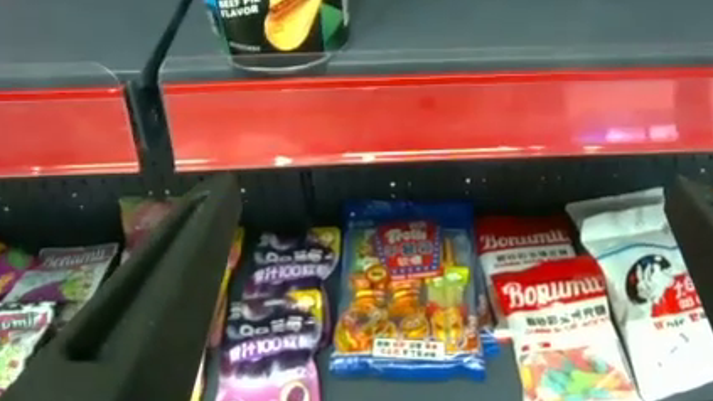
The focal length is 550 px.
How far apart are the surface at (646, 58) and the surface at (66, 58) in real space, point to point (centimeters)? A rough figure will do.
Straight line: 27 cm.
Seen from the camera, which is farther off, the surface at (646, 58) or the surface at (66, 58)?
The surface at (66, 58) is farther.
What's the distance from my viewpoint to the surface at (209, 106) (centimeters)? A rough figure will do.
Close to 26 cm.
Camera-to-surface at (525, 181) range (centimeters)? A rough figure will do.
About 72 cm from the camera.
Of the two, the surface at (464, 251) and the surface at (590, 388), which one is farther back?
The surface at (464, 251) is further.
